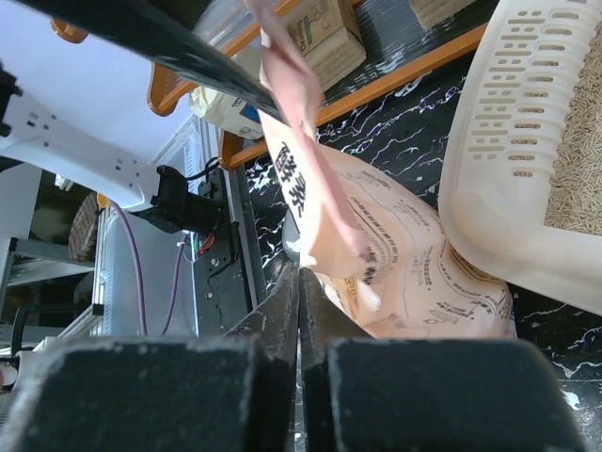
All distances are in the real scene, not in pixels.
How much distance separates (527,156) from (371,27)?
1.123 ft

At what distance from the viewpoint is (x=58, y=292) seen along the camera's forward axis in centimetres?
256.1

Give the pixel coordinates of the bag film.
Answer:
(310,160)

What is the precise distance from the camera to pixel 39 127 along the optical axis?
0.396 metres

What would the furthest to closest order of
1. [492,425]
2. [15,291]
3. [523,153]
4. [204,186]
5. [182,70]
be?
[15,291], [204,186], [523,153], [182,70], [492,425]

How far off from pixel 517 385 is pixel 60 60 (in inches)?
33.23

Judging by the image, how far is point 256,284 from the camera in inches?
21.39

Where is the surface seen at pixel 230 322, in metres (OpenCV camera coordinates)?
(-0.111, 0.139, 0.554)

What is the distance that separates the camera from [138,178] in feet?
1.663

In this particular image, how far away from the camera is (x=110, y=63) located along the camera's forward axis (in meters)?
0.689

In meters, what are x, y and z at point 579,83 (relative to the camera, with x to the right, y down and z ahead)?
(0.237, -0.126, 0.313)

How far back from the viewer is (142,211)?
1.770 ft

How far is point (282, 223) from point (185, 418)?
19.97 inches

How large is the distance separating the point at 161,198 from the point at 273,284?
0.207 m

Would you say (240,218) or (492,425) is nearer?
(492,425)

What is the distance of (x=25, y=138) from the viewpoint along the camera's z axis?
38.6 cm

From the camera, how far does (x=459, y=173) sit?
278mm

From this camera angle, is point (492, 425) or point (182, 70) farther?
point (182, 70)
